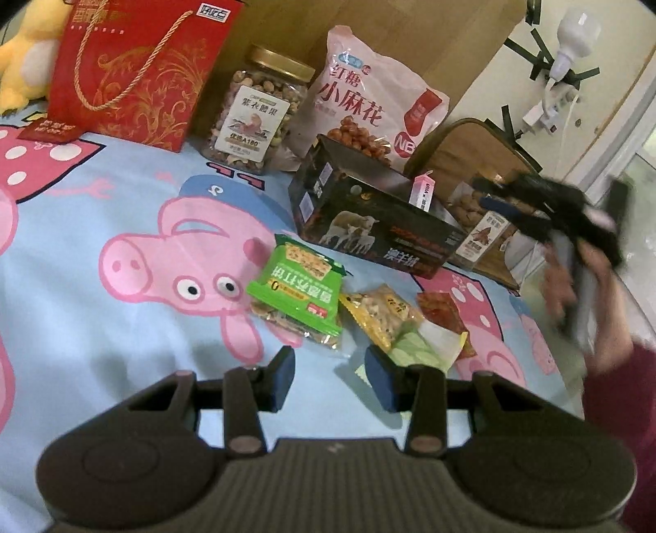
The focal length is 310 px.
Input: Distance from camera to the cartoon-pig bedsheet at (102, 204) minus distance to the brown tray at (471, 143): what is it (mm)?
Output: -299
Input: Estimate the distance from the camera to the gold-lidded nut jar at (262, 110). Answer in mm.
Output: 300
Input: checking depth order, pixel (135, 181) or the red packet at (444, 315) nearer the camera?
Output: pixel (135, 181)
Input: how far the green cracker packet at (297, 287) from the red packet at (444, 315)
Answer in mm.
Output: 192
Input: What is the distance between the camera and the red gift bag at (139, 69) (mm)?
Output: 213
